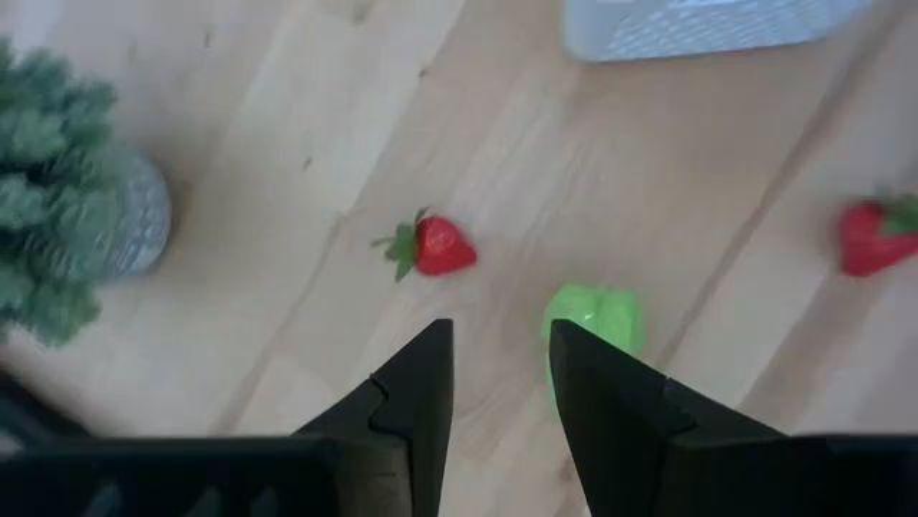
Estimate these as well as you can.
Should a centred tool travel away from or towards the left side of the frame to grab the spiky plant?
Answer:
towards
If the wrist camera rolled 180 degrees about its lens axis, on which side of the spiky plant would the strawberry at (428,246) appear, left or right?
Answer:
left
